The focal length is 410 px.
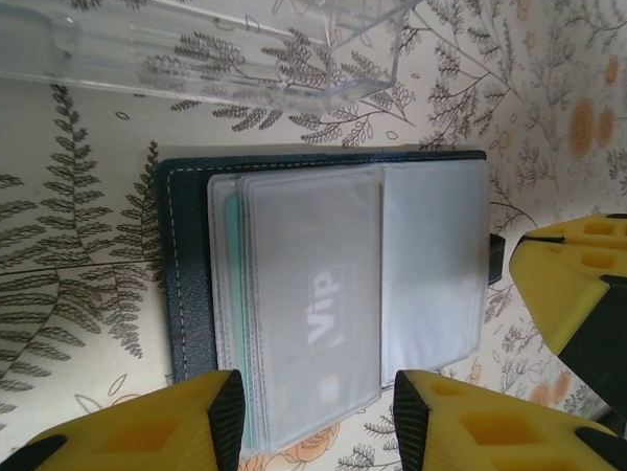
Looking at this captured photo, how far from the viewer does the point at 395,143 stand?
0.168m

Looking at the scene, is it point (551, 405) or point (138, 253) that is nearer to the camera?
point (138, 253)

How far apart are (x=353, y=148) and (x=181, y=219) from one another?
72 millimetres

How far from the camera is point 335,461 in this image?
0.176 m

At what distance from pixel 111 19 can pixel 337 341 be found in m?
0.122

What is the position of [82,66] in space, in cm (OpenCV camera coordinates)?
(-5.6, -4.1, 9.8)

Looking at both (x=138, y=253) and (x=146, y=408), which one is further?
(x=138, y=253)

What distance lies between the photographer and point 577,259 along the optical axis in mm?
144

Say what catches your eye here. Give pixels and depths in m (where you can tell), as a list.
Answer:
- clear tray (183, 61)
- open card holder (181, 281): 0.116 m

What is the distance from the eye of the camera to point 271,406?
13.9 centimetres

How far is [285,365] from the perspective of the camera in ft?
0.458

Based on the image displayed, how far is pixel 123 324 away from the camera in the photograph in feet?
0.374

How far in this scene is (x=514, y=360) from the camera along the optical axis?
26.6cm

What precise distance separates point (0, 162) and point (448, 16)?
173 millimetres

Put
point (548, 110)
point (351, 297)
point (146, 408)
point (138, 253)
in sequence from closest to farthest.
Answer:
1. point (146, 408)
2. point (138, 253)
3. point (351, 297)
4. point (548, 110)

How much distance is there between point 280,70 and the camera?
0.131 meters

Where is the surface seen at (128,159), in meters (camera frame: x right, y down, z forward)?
(-0.050, -0.020, 0.108)
